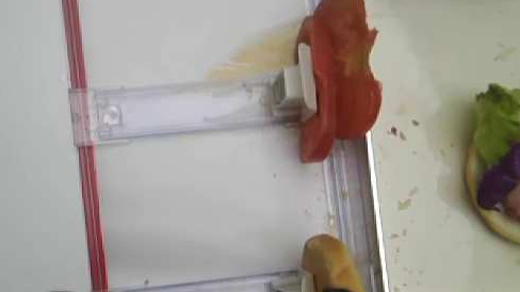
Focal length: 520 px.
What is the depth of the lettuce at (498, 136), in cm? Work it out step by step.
Real span ~ 4.6 cm
Edge pixels: (492, 164), (508, 90)
Span in pixels = sqrt((508 - 492)**2 + (164 - 90)**2) = 76 px
Depth = focal length * real span / span in pixels = 520 * 4.6 / 76 = 31.5 cm
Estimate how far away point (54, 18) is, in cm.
35.3
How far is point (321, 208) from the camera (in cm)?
35.5
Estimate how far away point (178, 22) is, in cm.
35.5
